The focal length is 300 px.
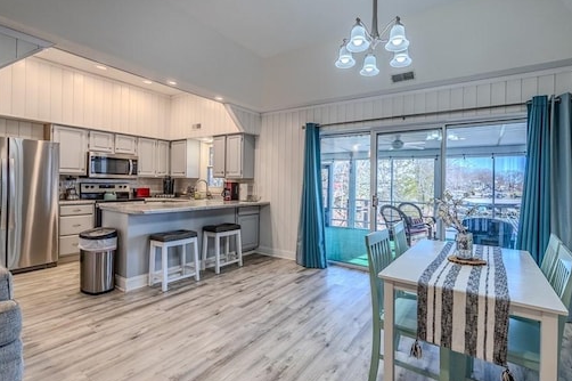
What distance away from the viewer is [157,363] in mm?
2167

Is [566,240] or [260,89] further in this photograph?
[260,89]

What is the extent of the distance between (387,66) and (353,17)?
0.68 metres

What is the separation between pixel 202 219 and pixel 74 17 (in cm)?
262

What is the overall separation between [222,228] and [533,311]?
3.58 meters

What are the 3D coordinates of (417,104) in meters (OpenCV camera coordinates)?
(1.68, -1.09, 3.66)

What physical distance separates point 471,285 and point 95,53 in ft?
11.4

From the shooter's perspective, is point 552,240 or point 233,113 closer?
point 552,240

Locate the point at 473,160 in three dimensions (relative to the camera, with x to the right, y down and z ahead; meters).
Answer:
(2.29, -0.37, 3.47)

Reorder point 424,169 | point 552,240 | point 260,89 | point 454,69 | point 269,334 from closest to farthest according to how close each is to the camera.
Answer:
point 552,240, point 269,334, point 454,69, point 424,169, point 260,89

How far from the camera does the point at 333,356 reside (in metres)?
2.20

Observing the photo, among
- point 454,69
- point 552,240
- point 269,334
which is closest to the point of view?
point 552,240

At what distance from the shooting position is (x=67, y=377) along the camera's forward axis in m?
2.03

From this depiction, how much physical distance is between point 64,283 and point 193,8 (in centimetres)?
350

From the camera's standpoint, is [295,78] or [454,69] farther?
[295,78]

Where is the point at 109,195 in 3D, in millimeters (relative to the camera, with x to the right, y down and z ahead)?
(-2971, 79, 5339)

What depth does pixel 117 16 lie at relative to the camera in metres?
2.82

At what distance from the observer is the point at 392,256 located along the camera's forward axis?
225cm

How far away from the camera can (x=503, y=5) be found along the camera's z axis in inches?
102

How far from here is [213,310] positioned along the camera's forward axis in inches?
118

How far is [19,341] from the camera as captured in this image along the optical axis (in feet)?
6.27

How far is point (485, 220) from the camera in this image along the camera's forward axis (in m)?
3.41

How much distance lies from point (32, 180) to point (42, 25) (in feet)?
8.23
